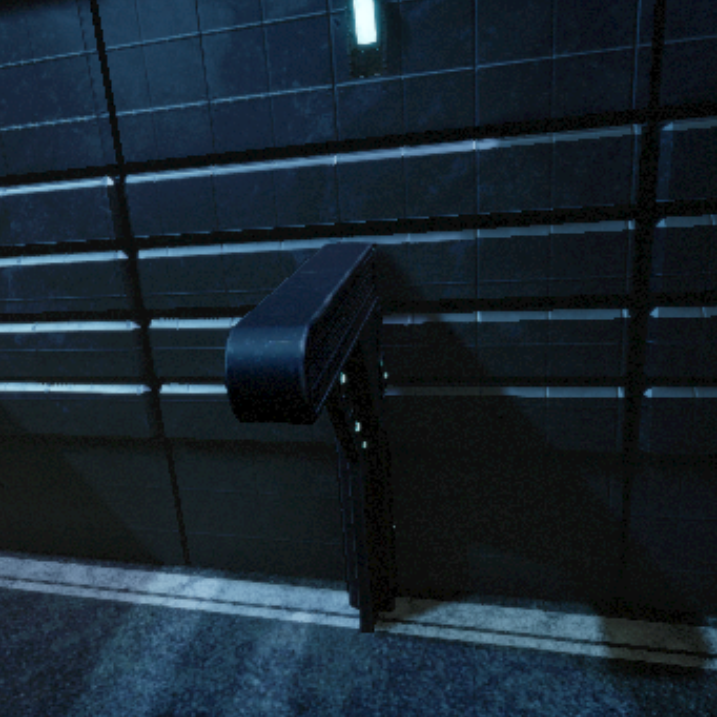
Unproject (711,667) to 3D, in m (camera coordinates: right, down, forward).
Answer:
(3.90, 3.50, 8.29)

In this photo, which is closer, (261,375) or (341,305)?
(261,375)

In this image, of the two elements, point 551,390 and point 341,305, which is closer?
point 341,305

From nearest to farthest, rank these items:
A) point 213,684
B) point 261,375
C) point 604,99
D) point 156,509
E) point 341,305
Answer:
1. point 261,375
2. point 341,305
3. point 604,99
4. point 213,684
5. point 156,509

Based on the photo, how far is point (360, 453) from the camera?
7.97 metres

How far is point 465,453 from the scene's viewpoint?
8786mm

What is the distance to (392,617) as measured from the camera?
29.9ft

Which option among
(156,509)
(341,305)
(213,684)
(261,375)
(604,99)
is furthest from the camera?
(156,509)

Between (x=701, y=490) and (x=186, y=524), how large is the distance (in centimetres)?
676

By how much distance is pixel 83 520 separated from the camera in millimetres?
10209

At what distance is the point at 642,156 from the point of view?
720cm

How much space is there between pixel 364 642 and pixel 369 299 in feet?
14.5

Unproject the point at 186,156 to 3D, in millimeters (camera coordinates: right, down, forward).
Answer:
(-2151, -2480, 8028)

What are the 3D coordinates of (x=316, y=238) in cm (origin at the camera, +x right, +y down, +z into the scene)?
(-55, -143, 805)

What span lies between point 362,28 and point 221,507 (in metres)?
6.54

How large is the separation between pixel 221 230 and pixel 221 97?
1.53m

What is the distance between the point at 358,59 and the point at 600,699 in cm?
748

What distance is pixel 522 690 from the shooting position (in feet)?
26.1

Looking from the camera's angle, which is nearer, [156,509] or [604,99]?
[604,99]

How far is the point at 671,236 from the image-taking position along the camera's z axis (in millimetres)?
7389

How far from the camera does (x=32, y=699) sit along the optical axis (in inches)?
307

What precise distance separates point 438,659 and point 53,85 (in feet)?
28.0

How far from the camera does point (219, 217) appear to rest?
8002 mm
